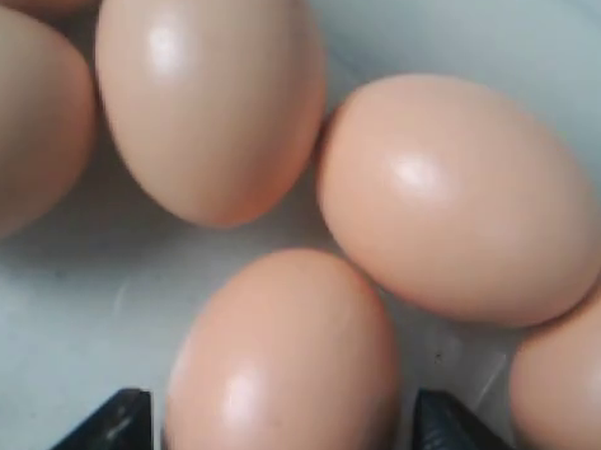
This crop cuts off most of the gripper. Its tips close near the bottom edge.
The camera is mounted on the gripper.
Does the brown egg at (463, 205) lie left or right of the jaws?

Right, I think.

